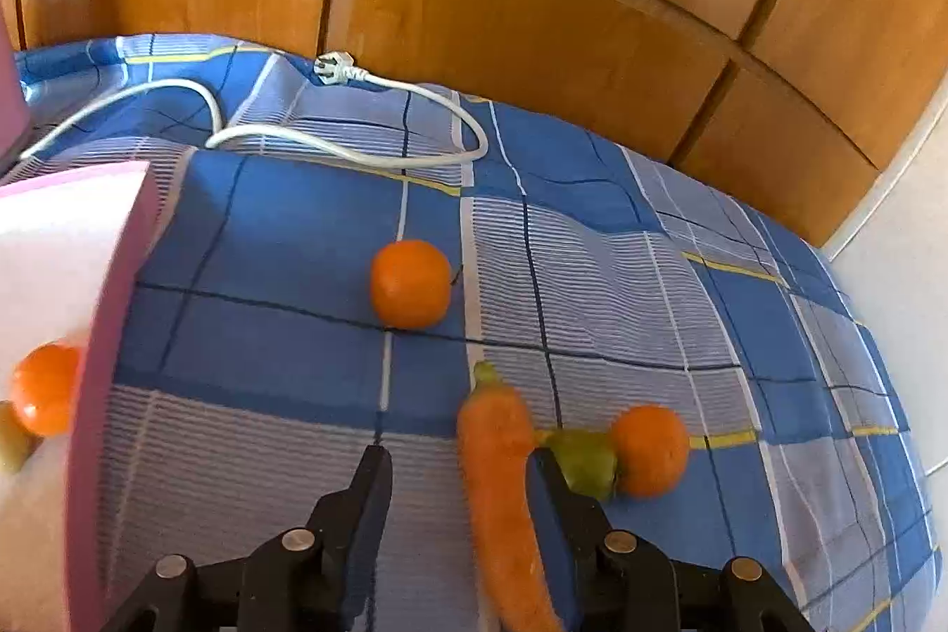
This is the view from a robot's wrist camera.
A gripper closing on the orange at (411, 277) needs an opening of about 1.3 inches.
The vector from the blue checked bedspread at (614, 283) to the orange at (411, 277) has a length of 5.4 inches.
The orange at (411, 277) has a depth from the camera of 6.8 inches.
